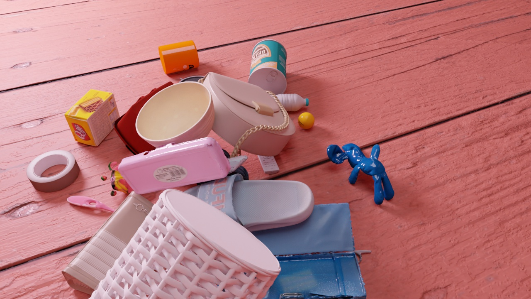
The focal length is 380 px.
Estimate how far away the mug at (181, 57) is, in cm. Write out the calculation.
Edge pixels: (160, 61), (197, 52)
Actual span ≈ 10.8 cm
Span in the image = sqrt((197 - 160)^2 + (61 - 52)^2) = 38 px
Depth = focal length * actual span / span in the image = 380 * 10.8 / 38 = 108.0 cm
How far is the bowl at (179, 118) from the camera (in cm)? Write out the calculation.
Edge pixels: (136, 117), (214, 117)
Actual span ≈ 14.8 cm
Span in the image = 214 - 136 = 78 px
Depth = focal length * actual span / span in the image = 380 * 14.8 / 78 = 72.1 cm
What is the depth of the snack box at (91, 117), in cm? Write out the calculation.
Edge pixels: (73, 136), (114, 97)
Actual span ≈ 13.1 cm
Span in the image = sqrt((114 - 73)^2 + (136 - 97)^2) = 57 px
Depth = focal length * actual span / span in the image = 380 * 13.1 / 57 = 87.3 cm
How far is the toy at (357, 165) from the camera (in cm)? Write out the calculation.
Edge pixels: (327, 147), (392, 197)
Actual span ≈ 17.2 cm
Span in the image = sqrt((392 - 327)^2 + (197 - 147)^2) = 82 px
Depth = focal length * actual span / span in the image = 380 * 17.2 / 82 = 79.7 cm
